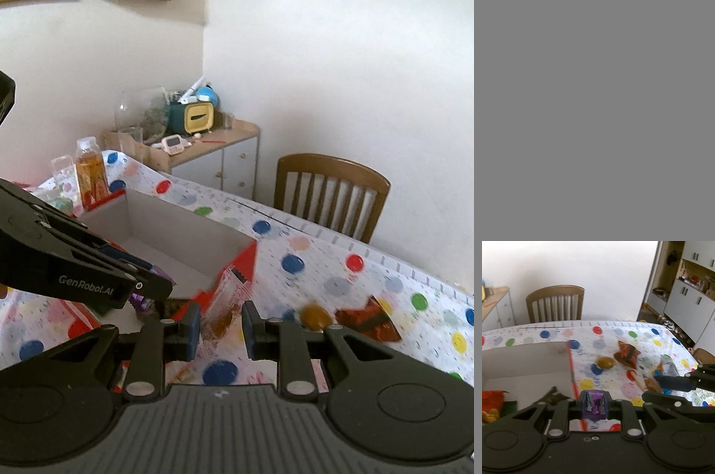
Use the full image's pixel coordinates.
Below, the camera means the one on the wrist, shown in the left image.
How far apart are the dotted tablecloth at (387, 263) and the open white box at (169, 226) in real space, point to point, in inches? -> Best guess: 16.6 in.
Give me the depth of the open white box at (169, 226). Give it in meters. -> About 0.432 m from the camera.
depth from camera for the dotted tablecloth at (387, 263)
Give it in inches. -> 19.3 in.
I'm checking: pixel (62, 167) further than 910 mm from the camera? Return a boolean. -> false
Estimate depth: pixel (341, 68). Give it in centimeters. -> Maybe 86.4 cm.
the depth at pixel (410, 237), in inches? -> It's 39.9 in away.
